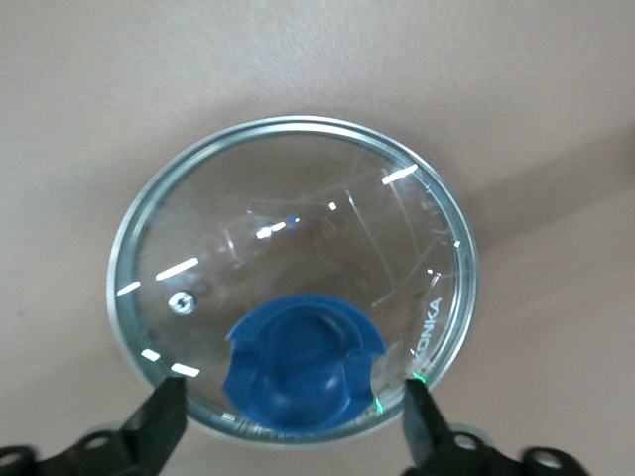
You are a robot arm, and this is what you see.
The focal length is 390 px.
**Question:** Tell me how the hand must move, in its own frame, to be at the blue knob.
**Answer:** Right: 0.003 m; up: 0.026 m; back: 0.031 m

